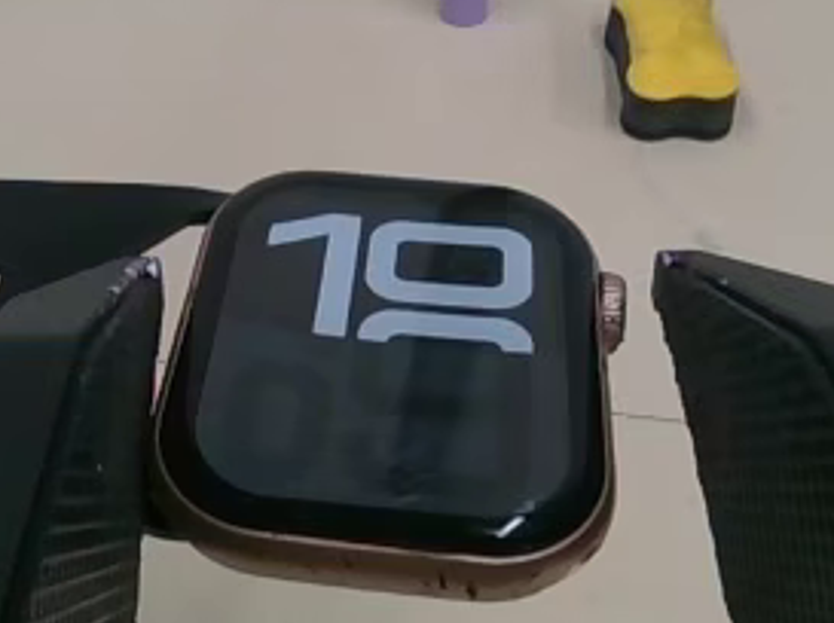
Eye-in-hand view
**would the watch at <386, 416> be more than 9 cm across
A: Yes B: No**
B: No

